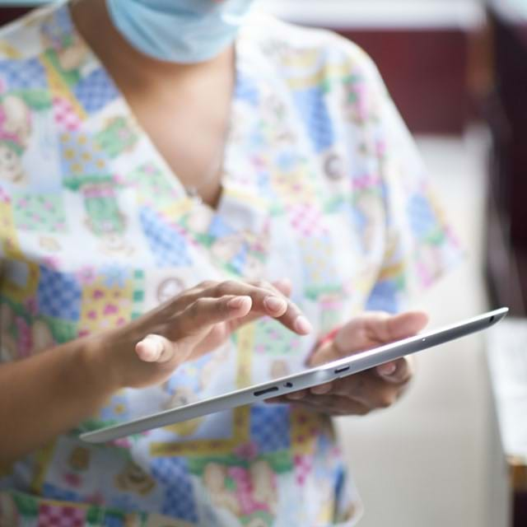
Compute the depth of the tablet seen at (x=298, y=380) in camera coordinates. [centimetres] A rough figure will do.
78 cm
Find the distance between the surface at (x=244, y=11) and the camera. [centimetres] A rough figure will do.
99 cm
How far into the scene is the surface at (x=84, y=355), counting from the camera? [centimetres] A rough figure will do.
86 cm
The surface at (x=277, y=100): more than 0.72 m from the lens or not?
yes
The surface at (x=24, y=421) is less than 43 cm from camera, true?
no
